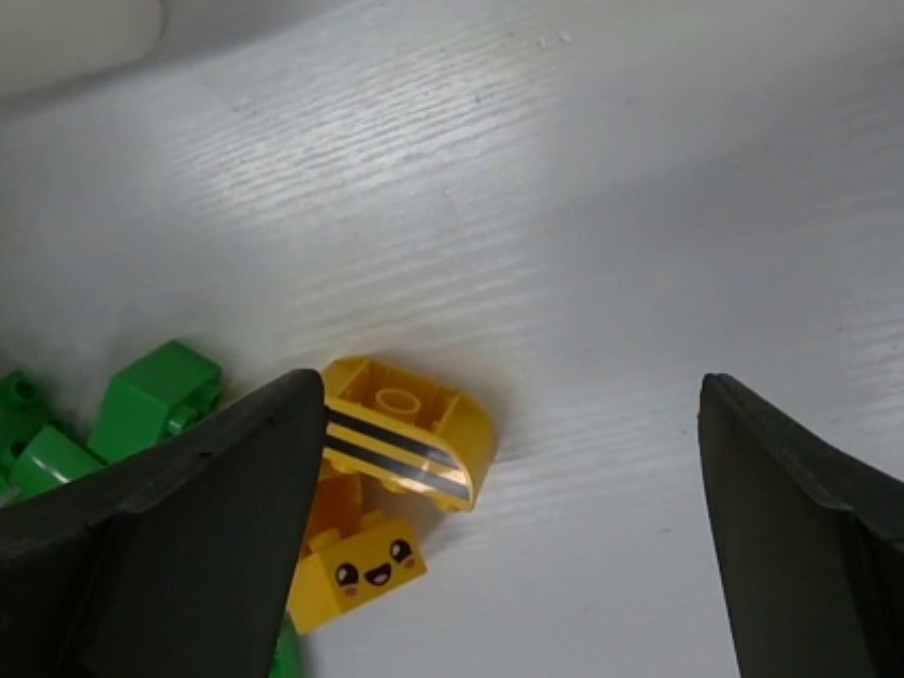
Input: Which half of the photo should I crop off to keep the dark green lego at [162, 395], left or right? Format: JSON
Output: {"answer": "right"}
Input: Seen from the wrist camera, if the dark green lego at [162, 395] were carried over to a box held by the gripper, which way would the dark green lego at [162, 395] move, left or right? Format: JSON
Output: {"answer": "right"}
